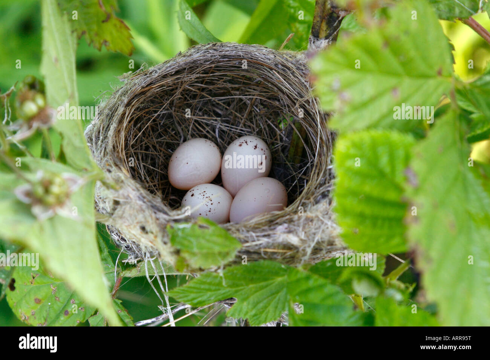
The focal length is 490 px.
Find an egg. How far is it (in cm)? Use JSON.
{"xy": [244, 162], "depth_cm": 16.0}
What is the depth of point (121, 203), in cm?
12.0
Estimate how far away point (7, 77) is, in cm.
21.7
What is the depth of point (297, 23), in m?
0.133
